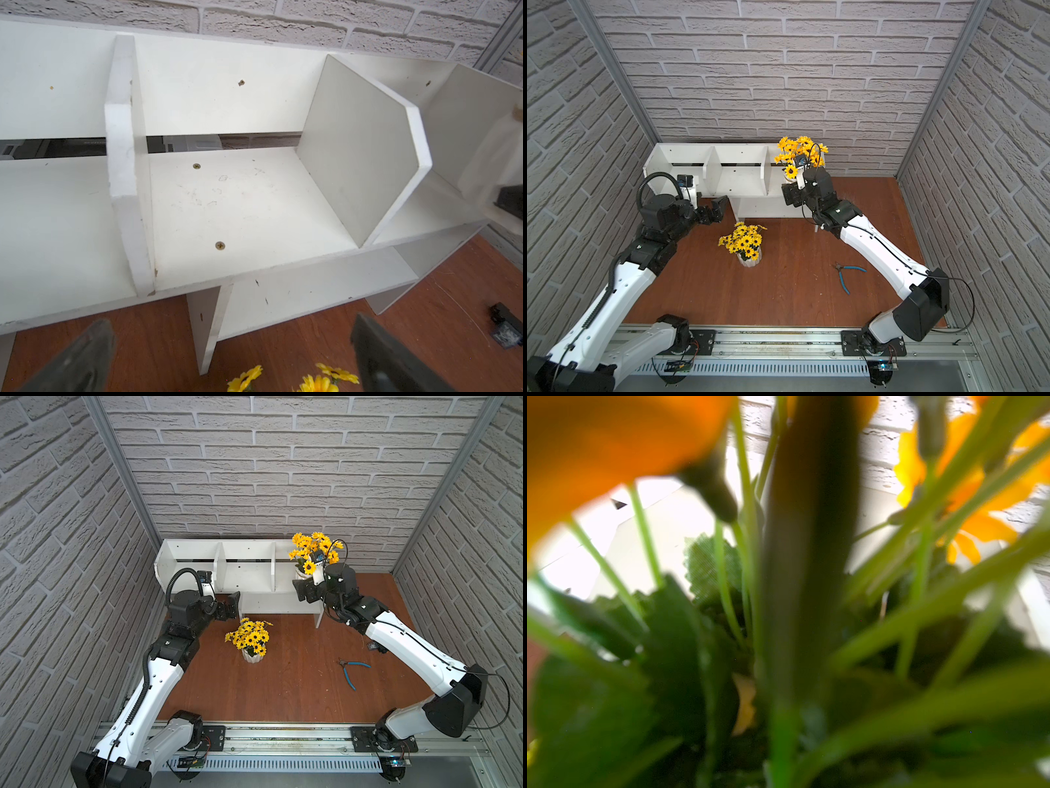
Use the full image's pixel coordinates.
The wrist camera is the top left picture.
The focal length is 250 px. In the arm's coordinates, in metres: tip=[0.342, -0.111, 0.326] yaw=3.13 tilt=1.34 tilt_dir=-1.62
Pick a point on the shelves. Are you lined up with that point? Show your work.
Shelves: at (231, 205)
Where the gripper would land if it went straight down: (218, 375)
Error right in the picture ≈ 0.005 m
Error up in the picture ≈ 0.123 m
Picture right, in the arm's axes = (cos(yaw), sin(yaw)) = (cos(3.13), sin(3.13)) = (-1.000, 0.012)
Picture up, in the arm's axes = (-sin(yaw), cos(yaw)) = (-0.012, -1.000)
Move = error right × picture right + error up × picture up = 0.005 × (-1.000, 0.012) + 0.123 × (-0.012, -1.000) = (-0.006, -0.123) m
Goal = tip + move = (0.342, -0.111) + (-0.006, -0.123) = (0.336, -0.234) m
Length of the move = √((-0.006)² + (-0.123)²) = 0.123 m
Lined up (within 0.02 m)? 0.123 ≥ 0.02, so no
